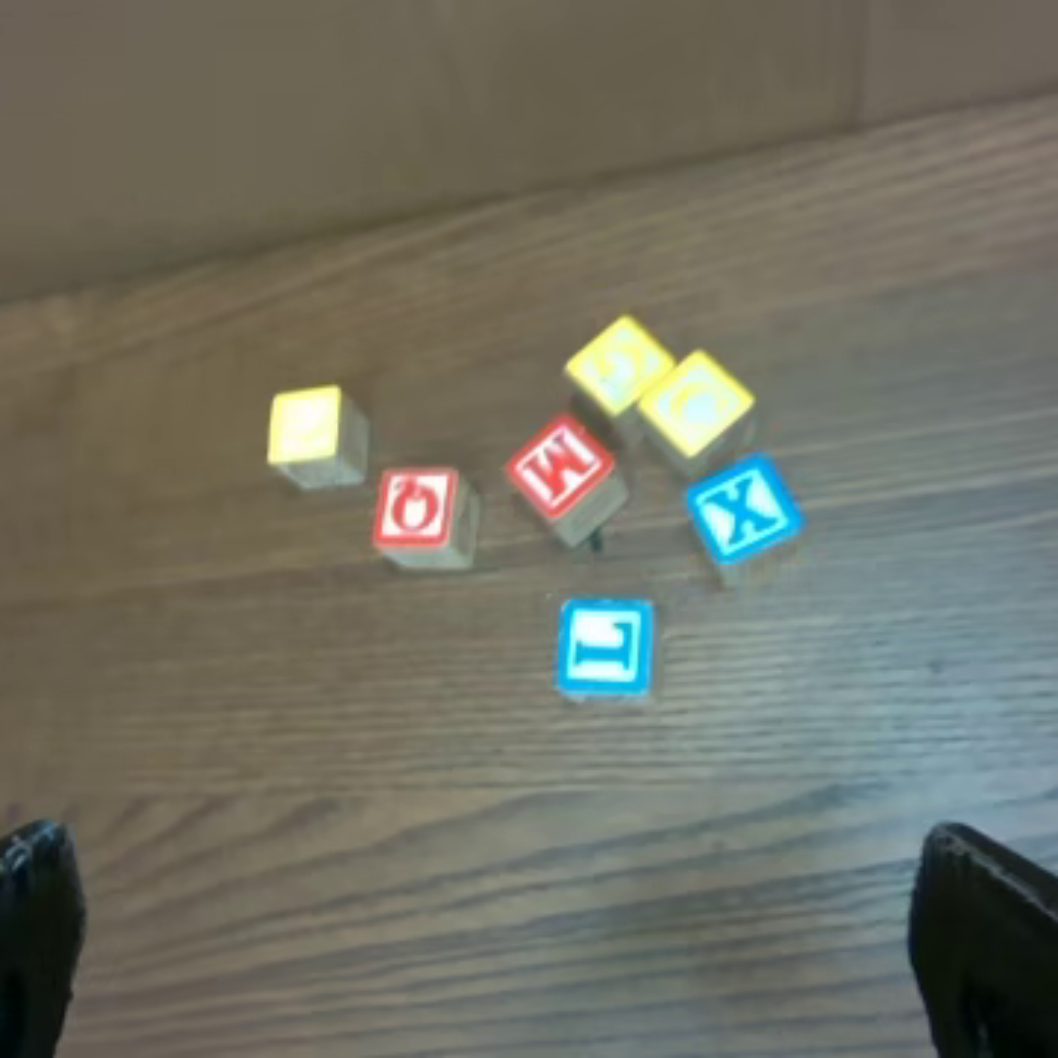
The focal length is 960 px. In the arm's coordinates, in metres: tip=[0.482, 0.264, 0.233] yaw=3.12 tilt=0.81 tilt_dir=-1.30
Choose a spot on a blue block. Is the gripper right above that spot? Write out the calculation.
Blue block: at (606, 627)
Going straight down, the gripper lands at: (702, 868)
Offset right in the picture ≈ -0.024 m
Offset up in the picture ≈ 0.076 m
Picture right, in the arm's axes = (cos(yaw), sin(yaw)) = (cos(3.12), sin(3.12)) = (-1.000, 0.022)
Picture up, in the arm's axes = (-sin(yaw), cos(yaw)) = (-0.022, -1.000)
Move = offset right · picture right + offset up · picture up = -0.024 · (-1.000, 0.022) + 0.076 · (-0.022, -1.000) = (0.022, -0.077) m
Goal = tip + move = (0.482, 0.264) + (0.022, -0.077) = (0.504, 0.187) m
Length of the move = √(0.022² + (-0.077)²) = 0.080 m
Lined up (within 0.02 m)? 0.080 ≥ 0.02, so no
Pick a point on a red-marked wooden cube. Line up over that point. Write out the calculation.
Red-marked wooden cube: at (562, 471)
Going straight down, the gripper lands at: (702, 868)
Offset right in the picture ≈ -0.038 m
Offset up in the picture ≈ 0.132 m
Picture right, in the arm's axes = (cos(yaw), sin(yaw)) = (cos(3.12), sin(3.12)) = (-1.000, 0.022)
Picture up, in the arm's axes = (-sin(yaw), cos(yaw)) = (-0.022, -1.000)
Move = offset right · picture right + offset up · picture up = -0.038 · (-1.000, 0.022) + 0.132 · (-0.022, -1.000) = (0.035, -0.133) m
Goal = tip + move = (0.482, 0.264) + (0.035, -0.133) = (0.517, 0.131) m
Length of the move = √(0.035² + (-0.133)²) = 0.138 m
Lined up already (within 0.02 m)? 0.138 ≥ 0.02, so no
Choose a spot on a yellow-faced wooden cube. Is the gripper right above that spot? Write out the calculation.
Yellow-faced wooden cube: at (697, 407)
Going straight down, the gripper lands at: (702, 868)
Offset right in the picture ≈ 0.011 m
Offset up in the picture ≈ 0.150 m
Picture right, in the arm's axes = (cos(yaw), sin(yaw)) = (cos(3.12), sin(3.12)) = (-1.000, 0.022)
Picture up, in the arm's axes = (-sin(yaw), cos(yaw)) = (-0.022, -1.000)
Move = offset right · picture right + offset up · picture up = 0.011 · (-1.000, 0.022) + 0.150 · (-0.022, -1.000) = (-0.014, -0.150) m
Goal = tip + move = (0.482, 0.264) + (-0.014, -0.150) = (0.468, 0.114) m
Length of the move = √((-0.014)² + (-0.150)²) = 0.151 m
Lined up (within 0.02 m)? 0.151 ≥ 0.02, so no
